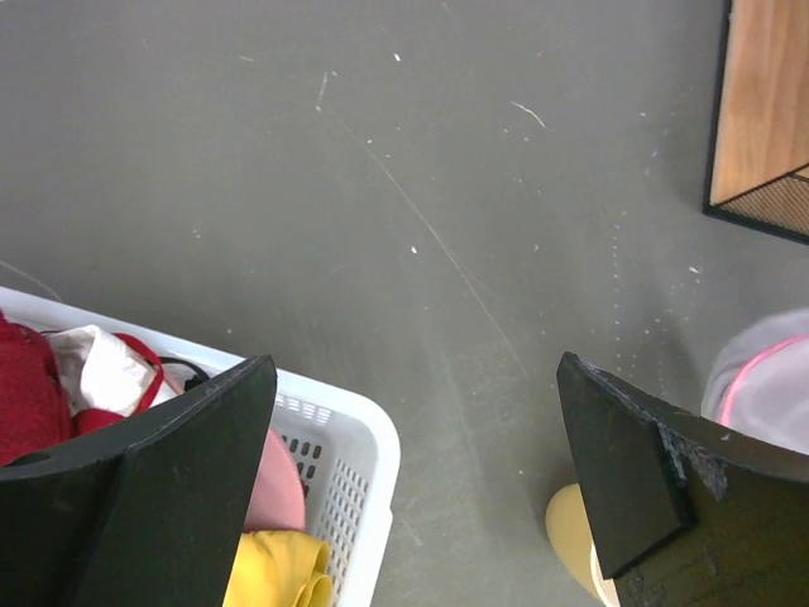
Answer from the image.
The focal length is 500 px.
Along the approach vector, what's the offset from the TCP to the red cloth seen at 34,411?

2.8 cm

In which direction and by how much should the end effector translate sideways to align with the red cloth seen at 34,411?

18.1 cm left

